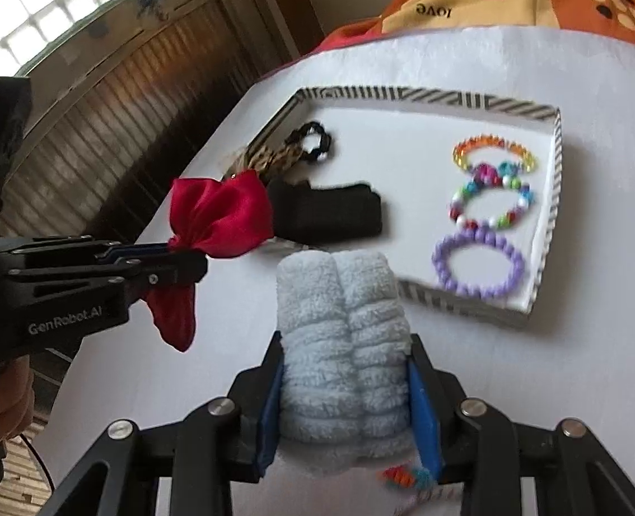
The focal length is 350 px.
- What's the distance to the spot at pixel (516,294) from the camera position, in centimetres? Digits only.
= 22.0
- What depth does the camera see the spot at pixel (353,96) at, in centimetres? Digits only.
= 39.6
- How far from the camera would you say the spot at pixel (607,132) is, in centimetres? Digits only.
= 25.7
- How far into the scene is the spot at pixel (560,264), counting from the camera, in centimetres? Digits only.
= 22.1
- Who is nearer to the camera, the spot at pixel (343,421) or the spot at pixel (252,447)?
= spot at pixel (252,447)
